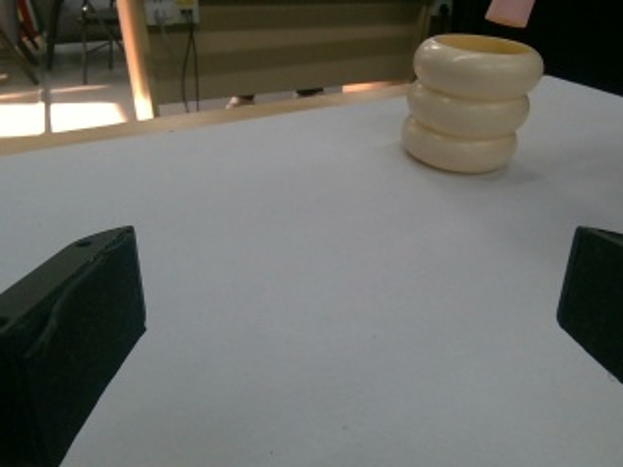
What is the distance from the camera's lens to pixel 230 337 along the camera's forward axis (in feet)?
0.692

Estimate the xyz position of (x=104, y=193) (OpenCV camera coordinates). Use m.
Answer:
(-0.158, -0.030, 0.318)

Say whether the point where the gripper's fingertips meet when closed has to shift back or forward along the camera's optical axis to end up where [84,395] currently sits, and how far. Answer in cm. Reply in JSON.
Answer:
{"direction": "back", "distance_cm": 4.2}

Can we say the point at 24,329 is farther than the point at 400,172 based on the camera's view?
No

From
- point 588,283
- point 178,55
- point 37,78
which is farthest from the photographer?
point 37,78

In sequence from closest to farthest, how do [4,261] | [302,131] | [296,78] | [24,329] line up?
[24,329] → [4,261] → [302,131] → [296,78]

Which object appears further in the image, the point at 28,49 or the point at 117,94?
the point at 28,49

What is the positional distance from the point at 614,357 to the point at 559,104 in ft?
1.871

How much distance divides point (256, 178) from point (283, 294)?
0.141 metres

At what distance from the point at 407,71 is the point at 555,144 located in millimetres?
1507

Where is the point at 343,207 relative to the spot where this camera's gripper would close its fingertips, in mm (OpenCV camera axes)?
(16, -22, 206)

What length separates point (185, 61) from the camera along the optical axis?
1.458 meters

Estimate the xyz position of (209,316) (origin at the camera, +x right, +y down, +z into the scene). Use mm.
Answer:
(-54, 44, 222)

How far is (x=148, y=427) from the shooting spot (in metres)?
0.171

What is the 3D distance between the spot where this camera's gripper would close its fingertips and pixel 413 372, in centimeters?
11.5

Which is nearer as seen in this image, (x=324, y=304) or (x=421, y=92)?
(x=324, y=304)

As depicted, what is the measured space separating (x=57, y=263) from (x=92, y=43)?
3.572 metres

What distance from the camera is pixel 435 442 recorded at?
172mm

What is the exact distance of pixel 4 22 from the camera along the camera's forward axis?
2625 mm

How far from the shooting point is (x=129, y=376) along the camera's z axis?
0.622 ft

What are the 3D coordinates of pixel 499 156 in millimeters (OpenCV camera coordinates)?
(161, -66, 364)

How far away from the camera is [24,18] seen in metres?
2.884

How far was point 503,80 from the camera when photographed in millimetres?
320

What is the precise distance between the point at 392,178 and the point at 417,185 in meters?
0.023

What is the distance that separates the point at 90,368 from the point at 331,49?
5.692 ft

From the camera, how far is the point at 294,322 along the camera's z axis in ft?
0.727

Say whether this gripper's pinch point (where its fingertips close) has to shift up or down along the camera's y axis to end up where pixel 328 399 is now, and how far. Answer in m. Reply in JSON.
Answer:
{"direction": "down", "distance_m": 0.071}
